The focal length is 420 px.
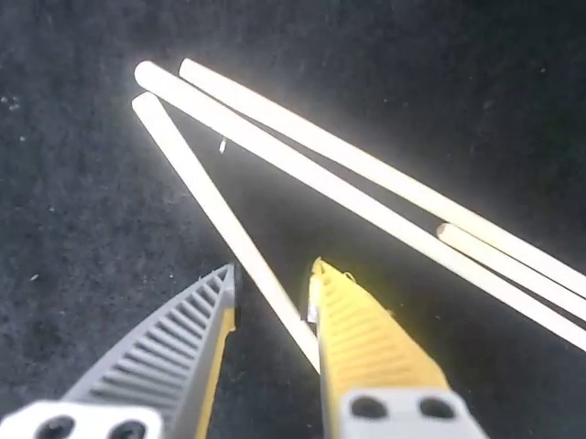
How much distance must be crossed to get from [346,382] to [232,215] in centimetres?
5.5

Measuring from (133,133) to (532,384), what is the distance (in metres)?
0.152

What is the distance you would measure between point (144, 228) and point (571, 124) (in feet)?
0.396

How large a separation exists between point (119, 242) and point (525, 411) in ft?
0.488

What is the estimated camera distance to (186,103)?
106 millimetres

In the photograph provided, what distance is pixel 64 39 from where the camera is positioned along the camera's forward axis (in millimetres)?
98

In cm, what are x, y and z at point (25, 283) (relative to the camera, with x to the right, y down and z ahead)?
(-7.3, 2.0, 11.9)

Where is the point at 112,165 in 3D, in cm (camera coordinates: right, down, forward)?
(-4.4, -1.2, 10.9)

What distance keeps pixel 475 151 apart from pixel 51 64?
11.1 centimetres

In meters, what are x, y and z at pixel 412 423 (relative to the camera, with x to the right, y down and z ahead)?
(0.022, 0.035, 0.070)

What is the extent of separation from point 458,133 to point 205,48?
7.0 cm

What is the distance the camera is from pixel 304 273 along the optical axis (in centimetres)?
12.5

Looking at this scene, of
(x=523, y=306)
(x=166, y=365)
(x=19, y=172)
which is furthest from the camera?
(x=523, y=306)

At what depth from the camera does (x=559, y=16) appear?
10.4cm

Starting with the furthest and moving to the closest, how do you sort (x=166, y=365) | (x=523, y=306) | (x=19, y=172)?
(x=523, y=306) > (x=19, y=172) > (x=166, y=365)

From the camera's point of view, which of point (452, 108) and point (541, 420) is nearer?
point (452, 108)

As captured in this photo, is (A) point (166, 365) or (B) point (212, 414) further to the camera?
(B) point (212, 414)

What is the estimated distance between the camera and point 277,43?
0.102 meters

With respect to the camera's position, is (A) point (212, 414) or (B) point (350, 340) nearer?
(B) point (350, 340)

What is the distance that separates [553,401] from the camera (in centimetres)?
14.7

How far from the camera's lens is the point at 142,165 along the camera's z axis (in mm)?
110

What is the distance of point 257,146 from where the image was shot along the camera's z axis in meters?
0.111

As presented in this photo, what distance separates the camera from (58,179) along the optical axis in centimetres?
10.9
